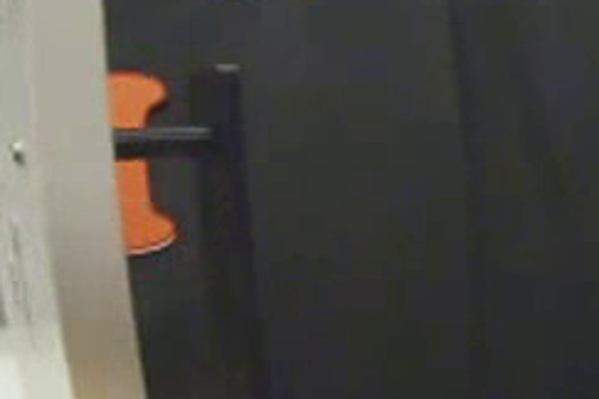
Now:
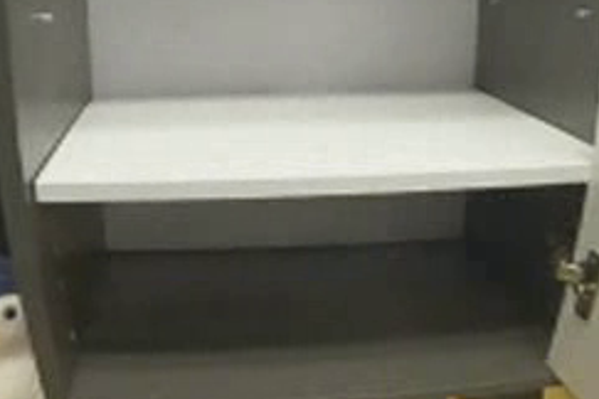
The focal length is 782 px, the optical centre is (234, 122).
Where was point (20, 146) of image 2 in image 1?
out of view
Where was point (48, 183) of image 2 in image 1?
out of view
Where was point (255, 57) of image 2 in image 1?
out of view
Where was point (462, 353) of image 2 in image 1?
out of view
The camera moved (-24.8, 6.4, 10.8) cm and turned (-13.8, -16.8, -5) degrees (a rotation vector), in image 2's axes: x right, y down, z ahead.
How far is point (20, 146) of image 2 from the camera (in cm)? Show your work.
Match in image 1: out of view, so can't triangulate
Estimated depth: about 49.3 cm
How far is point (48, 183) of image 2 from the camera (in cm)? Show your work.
Match in image 1: out of view, so can't triangulate
Estimated depth: about 51.4 cm
